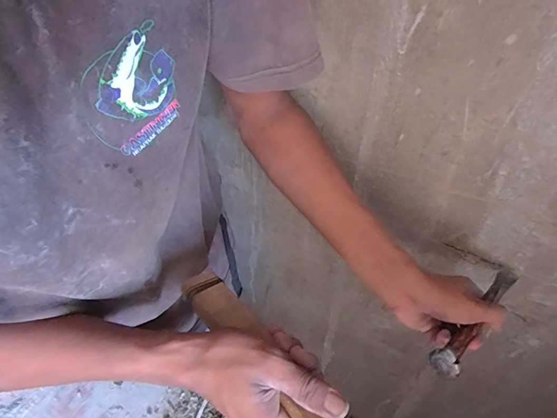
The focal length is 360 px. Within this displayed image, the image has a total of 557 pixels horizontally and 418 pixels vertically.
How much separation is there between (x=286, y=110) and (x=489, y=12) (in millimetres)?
207

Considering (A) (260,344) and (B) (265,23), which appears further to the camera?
(B) (265,23)

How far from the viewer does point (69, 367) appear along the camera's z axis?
29.0 cm

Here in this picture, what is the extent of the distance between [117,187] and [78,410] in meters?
0.22

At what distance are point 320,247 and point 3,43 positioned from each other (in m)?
0.52

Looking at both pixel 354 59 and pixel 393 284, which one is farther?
pixel 354 59

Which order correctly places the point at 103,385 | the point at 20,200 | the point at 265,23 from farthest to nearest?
the point at 103,385 → the point at 265,23 → the point at 20,200

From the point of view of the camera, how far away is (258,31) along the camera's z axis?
11.84 inches

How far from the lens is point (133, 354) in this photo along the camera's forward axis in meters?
0.28

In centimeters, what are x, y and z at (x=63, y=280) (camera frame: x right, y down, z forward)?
(-17.0, 5.6, 28.8)

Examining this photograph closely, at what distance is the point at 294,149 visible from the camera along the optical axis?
404mm

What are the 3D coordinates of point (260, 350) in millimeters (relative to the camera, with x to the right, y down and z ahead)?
(-13, 102, 263)

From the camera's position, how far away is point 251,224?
0.70 m

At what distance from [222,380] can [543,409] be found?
596 mm

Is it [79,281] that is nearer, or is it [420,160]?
[79,281]

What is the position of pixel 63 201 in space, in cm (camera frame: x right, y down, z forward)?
(-14.9, -0.5, 25.1)

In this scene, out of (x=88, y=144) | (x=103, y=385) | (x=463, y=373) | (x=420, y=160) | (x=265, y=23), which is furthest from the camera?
(x=463, y=373)

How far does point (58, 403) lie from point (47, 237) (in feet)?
0.62

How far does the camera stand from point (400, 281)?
0.37 meters

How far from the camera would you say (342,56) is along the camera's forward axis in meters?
0.42

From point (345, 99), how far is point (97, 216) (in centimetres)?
31.6

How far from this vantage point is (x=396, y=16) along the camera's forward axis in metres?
0.37

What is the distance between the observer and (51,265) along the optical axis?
263 mm
